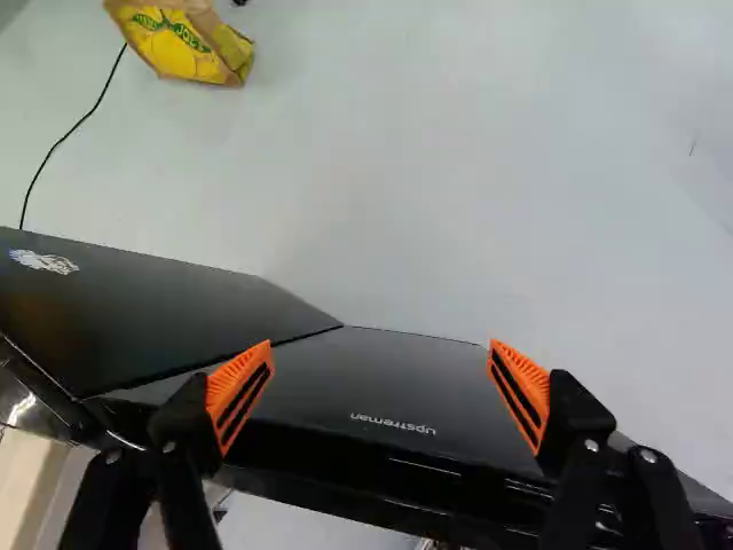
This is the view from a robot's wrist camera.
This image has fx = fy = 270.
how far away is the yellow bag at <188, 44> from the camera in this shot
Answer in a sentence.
Its depth is about 99.6 centimeters.
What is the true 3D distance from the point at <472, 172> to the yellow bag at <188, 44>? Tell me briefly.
Around 117.0 centimeters.
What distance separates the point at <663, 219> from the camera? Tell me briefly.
Maybe 87.1 centimeters.
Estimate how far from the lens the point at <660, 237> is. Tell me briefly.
Depth: 86.9 centimeters.
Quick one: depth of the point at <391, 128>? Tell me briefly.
102.2 centimeters, roughly.
